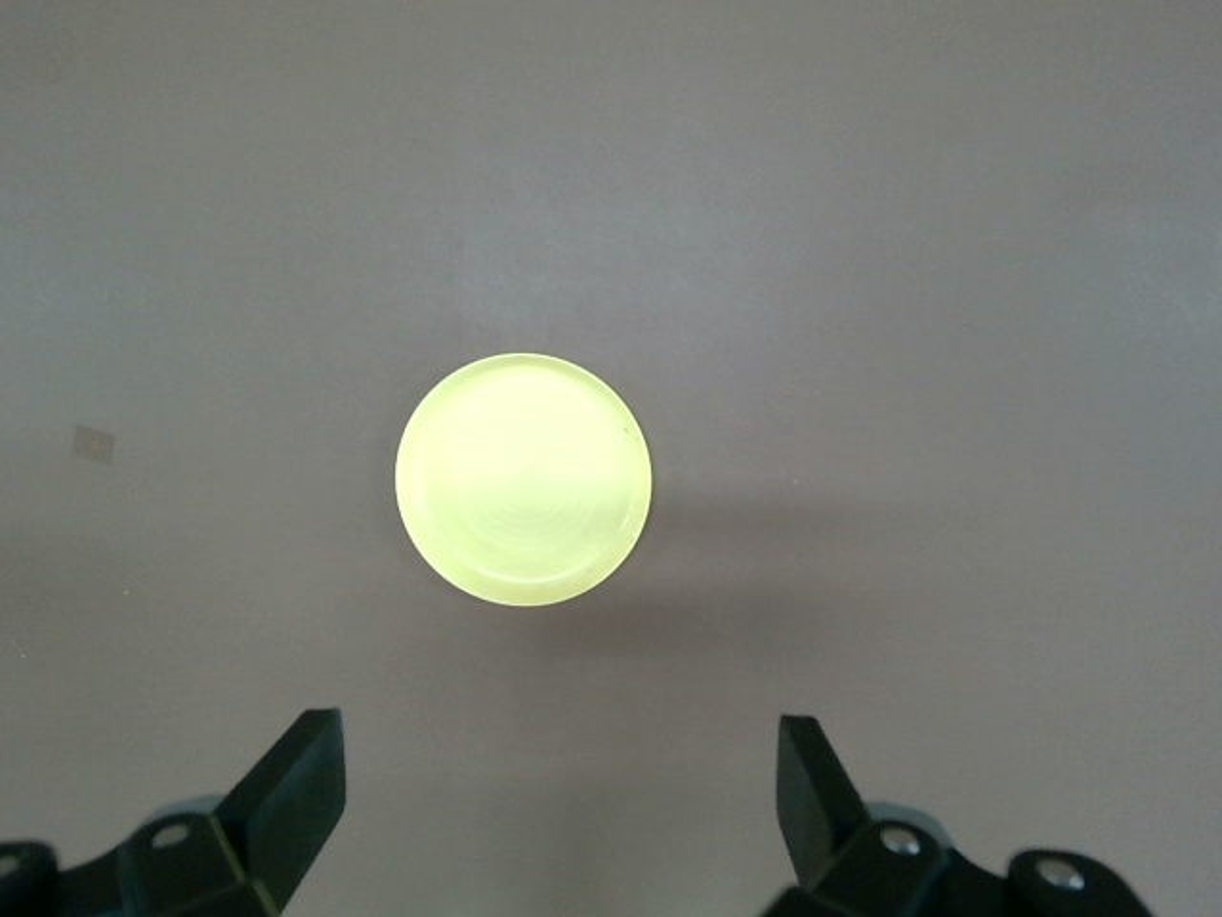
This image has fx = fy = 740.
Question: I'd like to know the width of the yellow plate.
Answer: 18.7 centimeters.

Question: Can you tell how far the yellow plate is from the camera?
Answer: 55.3 centimeters.

